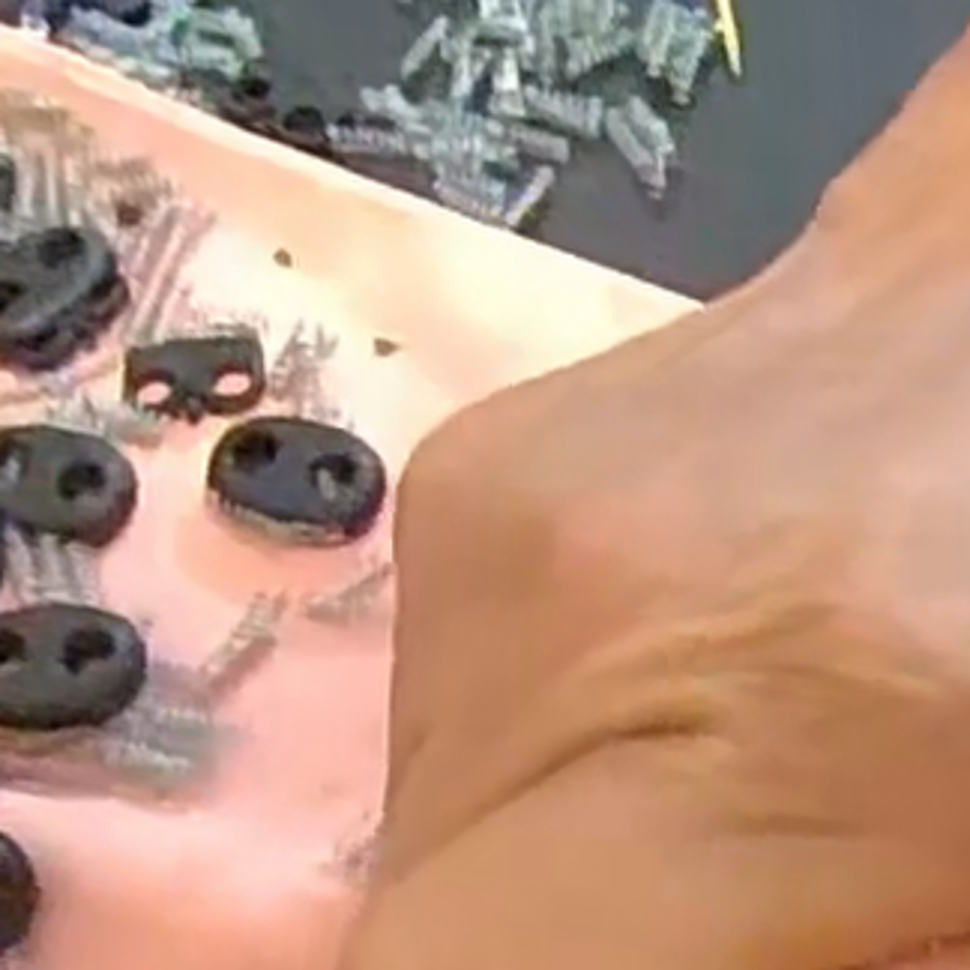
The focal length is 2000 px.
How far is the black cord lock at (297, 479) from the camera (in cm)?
24.4
